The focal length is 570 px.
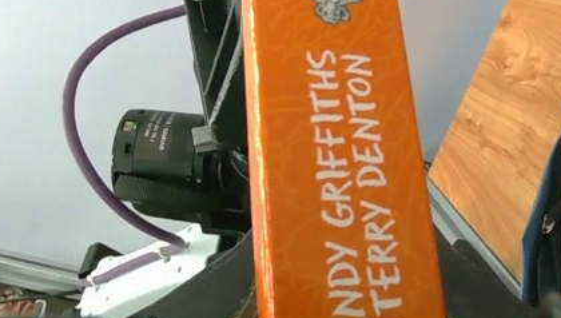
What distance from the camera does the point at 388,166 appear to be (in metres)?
0.10

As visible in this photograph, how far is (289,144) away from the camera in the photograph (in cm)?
9.5

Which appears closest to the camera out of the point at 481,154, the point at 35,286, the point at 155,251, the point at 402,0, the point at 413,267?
the point at 413,267

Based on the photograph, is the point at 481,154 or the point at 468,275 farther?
the point at 481,154

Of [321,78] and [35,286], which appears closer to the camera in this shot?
[321,78]

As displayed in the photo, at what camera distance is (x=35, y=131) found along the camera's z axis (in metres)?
0.71

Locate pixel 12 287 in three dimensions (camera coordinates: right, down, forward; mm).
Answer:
(-344, 167, 789)

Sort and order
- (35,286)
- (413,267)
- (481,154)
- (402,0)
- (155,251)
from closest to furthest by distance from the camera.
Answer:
(413,267)
(155,251)
(481,154)
(402,0)
(35,286)

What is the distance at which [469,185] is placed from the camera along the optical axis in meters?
0.60

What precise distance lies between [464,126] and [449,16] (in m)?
0.14

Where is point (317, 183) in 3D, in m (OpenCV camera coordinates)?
(0.006, 0.004, 0.093)

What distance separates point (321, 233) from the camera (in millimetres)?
91

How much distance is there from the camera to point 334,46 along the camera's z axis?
0.10 meters

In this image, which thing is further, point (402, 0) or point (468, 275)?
point (402, 0)

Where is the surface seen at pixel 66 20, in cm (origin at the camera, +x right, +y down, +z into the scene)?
(-23.4, -15.4, 66.4)

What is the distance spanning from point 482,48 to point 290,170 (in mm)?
668

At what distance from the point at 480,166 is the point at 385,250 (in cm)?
53.8

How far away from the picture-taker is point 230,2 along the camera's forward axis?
0.785 ft

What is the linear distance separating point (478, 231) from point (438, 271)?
500mm

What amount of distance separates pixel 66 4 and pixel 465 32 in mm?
464

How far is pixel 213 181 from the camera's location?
333 millimetres

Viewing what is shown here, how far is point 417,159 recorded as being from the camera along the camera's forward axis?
95mm

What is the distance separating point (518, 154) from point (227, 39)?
1.277 feet
